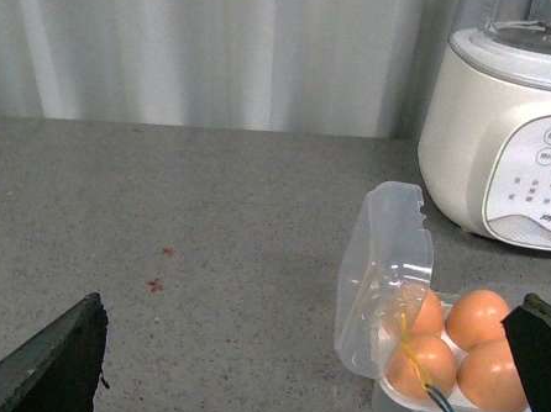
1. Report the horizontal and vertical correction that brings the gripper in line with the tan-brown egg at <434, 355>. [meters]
0.092 meters right, 0.149 meters down.
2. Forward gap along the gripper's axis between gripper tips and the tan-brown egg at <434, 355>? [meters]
0.128 meters.
